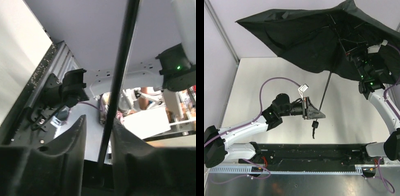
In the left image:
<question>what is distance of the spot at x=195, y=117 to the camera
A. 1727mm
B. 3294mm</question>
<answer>B</answer>
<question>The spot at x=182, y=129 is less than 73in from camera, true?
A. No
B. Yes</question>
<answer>A</answer>
